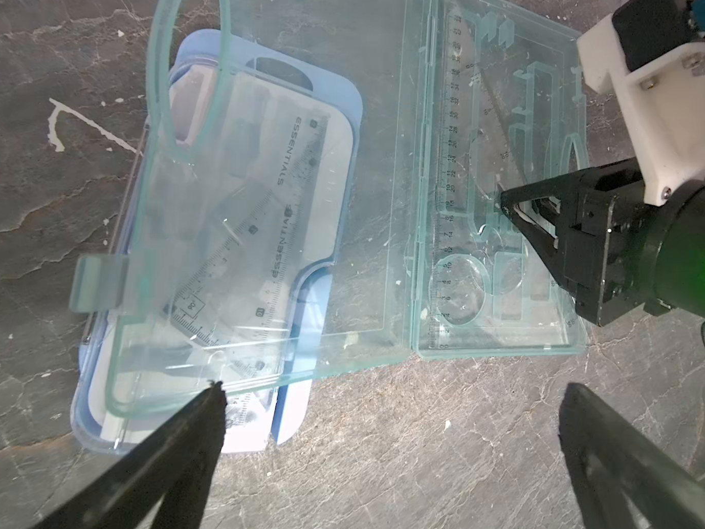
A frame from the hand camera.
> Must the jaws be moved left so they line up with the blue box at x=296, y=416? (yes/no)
yes
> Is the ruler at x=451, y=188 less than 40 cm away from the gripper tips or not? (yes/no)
yes
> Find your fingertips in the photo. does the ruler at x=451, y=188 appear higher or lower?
higher
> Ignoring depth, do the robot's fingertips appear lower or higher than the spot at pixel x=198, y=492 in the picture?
higher
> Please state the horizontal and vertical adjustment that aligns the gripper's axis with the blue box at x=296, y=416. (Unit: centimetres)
5.3 to the left, 8.8 down
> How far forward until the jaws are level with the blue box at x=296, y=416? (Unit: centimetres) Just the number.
5.9
